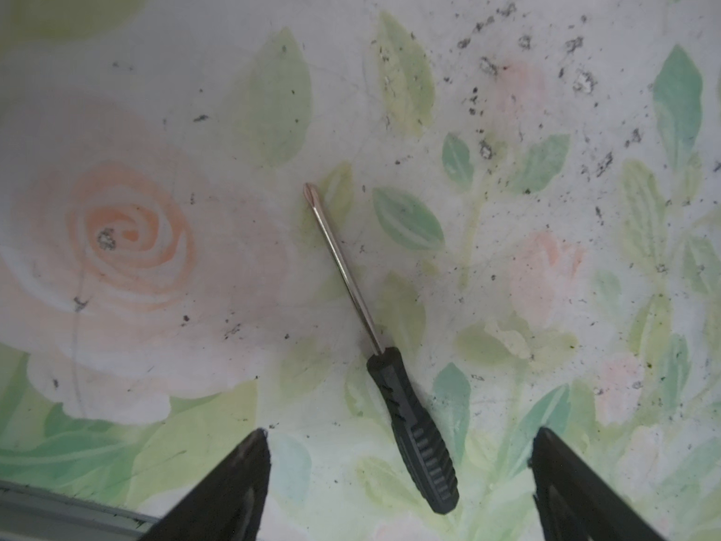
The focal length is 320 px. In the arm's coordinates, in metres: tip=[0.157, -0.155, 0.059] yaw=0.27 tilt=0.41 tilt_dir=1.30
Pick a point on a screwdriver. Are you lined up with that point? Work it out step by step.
Screwdriver: pixel (418, 439)
Where the gripper would land: (381, 391)
Error right in the image ≈ 0.016 m
Error up in the image ≈ -0.020 m
Image right, in the arm's axes = (cos(yaw), sin(yaw)) = (cos(0.27), sin(0.27)) = (0.964, 0.267)
Image up, in the arm's axes = (-sin(yaw), cos(yaw)) = (-0.267, 0.964)
Move = error right · image right + error up · image up = 0.016 · (0.964, 0.267) + (-0.020) · (-0.267, 0.964) = (0.021, -0.015) m
Goal = tip + move = (0.157, -0.155) + (0.021, -0.015) = (0.178, -0.170) m
Distance to move = √(0.021² + (-0.015)²) = 0.026 m
Lined up (within 0.02 m)? 0.026 ≥ 0.02, so no
